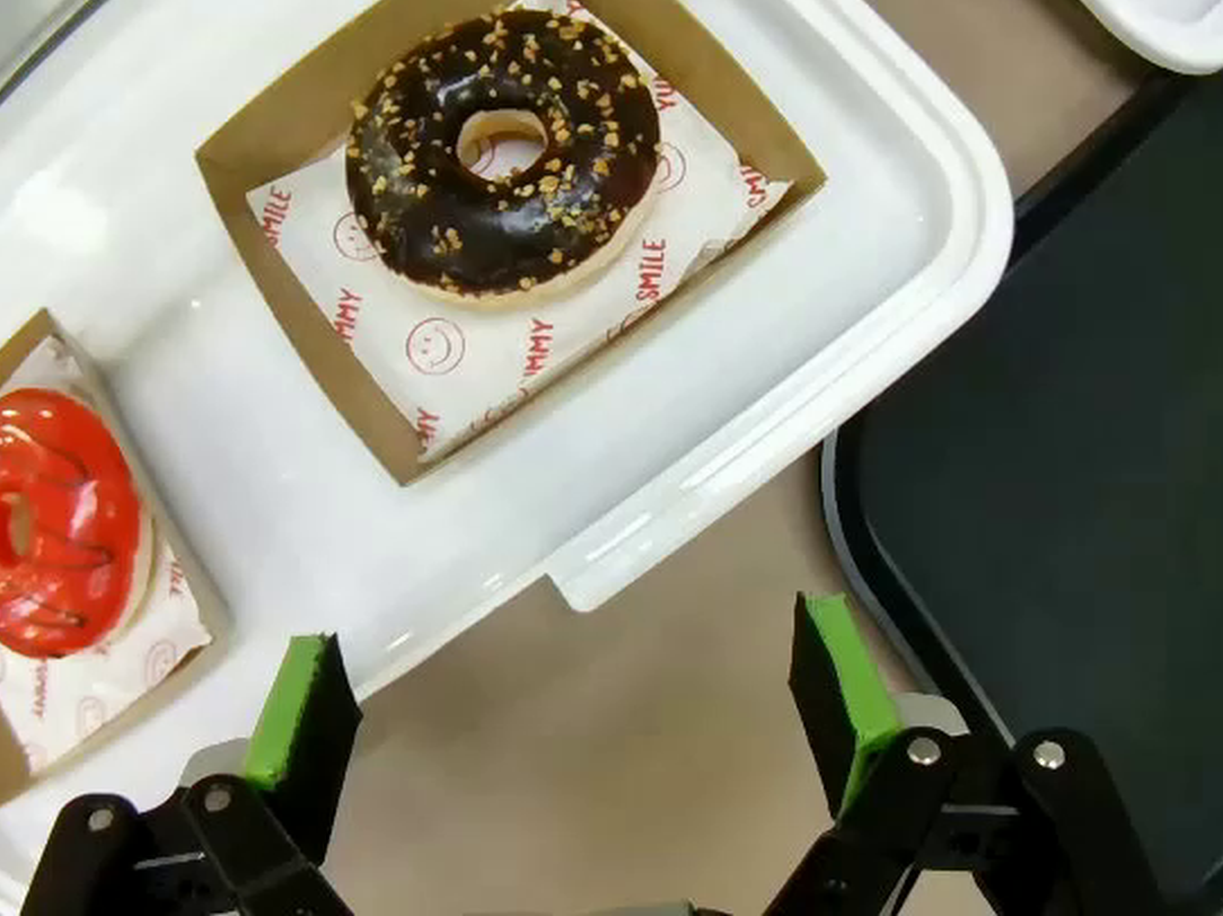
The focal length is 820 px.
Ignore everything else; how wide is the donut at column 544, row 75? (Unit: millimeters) ~89 millimeters.
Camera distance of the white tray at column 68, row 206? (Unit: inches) ~11.3 inches.
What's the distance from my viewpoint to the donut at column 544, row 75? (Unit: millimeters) ~222 millimeters.
